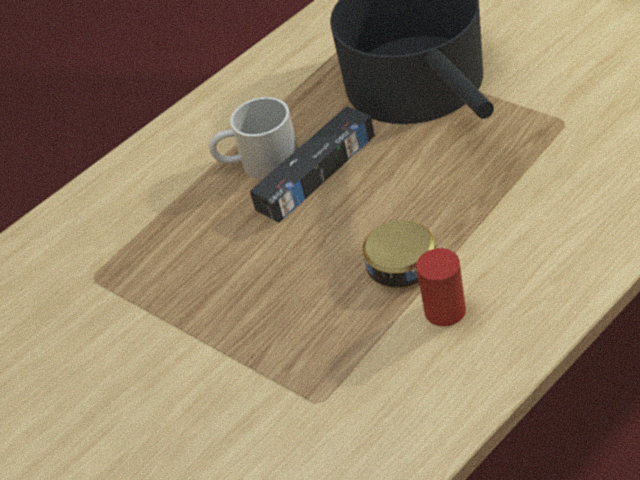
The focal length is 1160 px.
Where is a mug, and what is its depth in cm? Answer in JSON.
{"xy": [263, 146], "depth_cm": 148.3}
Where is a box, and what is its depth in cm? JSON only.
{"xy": [312, 164], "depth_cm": 147.4}
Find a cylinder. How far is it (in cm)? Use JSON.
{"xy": [441, 287], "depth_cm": 125.2}
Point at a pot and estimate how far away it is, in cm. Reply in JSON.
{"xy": [411, 75], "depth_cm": 149.0}
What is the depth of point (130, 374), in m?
1.33
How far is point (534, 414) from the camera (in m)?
2.00
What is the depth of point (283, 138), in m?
1.49
